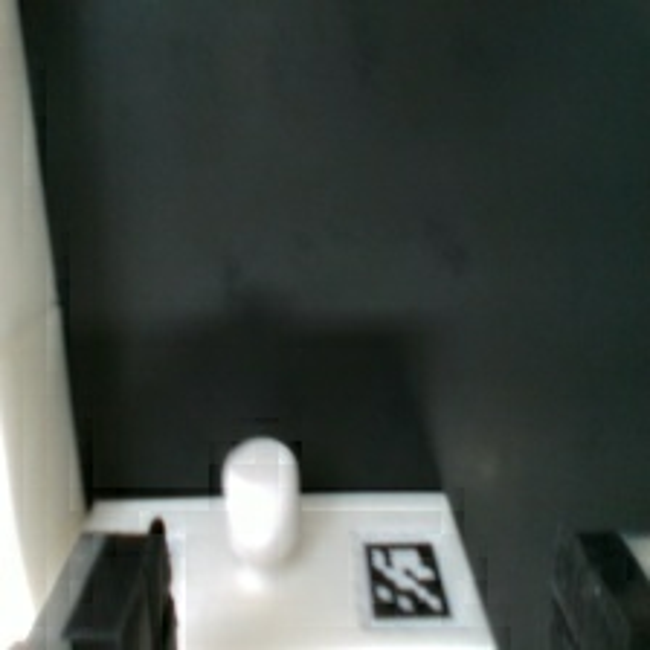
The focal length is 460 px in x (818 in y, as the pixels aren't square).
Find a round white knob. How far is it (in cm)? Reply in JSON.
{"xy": [259, 483], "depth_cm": 11.8}
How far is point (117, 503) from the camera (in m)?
0.149
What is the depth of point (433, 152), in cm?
13.1
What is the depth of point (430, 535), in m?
0.139
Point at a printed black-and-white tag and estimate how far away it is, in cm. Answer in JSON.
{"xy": [401, 578], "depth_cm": 12.7}
